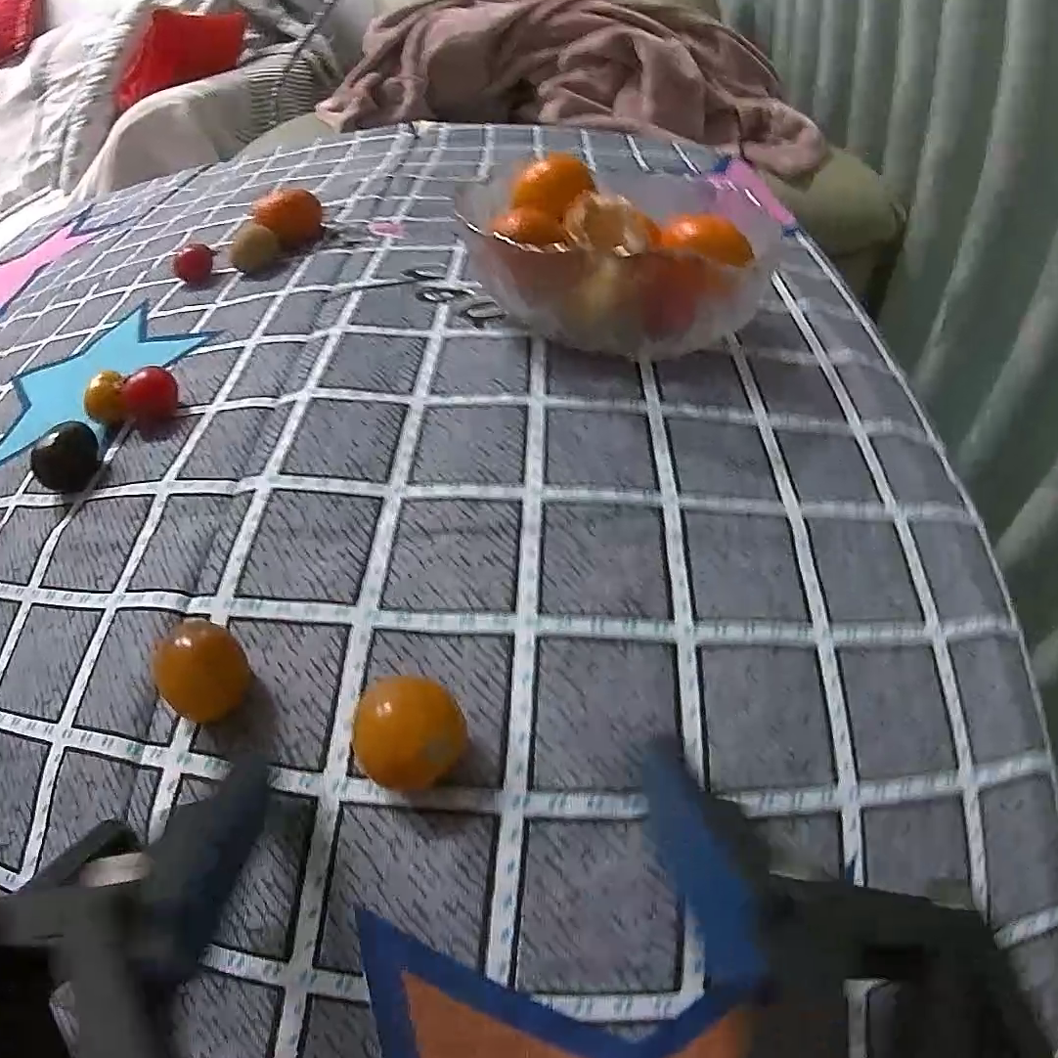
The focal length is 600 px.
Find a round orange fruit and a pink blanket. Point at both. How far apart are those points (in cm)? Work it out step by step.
Round orange fruit: at (408, 729), depth ≈ 11.2 cm
Pink blanket: at (495, 81), depth ≈ 62.7 cm
Gap in the image plane ≈ 75.8 cm
Depth gap = 62.7 − 11.2 = 51.5 cm
Distance = √(gap in the image plane² + depth gap²) = √(75.8² + 51.5²) = 91.6 cm
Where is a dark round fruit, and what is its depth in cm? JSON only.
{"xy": [66, 456], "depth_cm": 17.6}
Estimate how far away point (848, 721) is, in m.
0.121
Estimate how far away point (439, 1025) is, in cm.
9.4
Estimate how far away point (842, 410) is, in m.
0.181
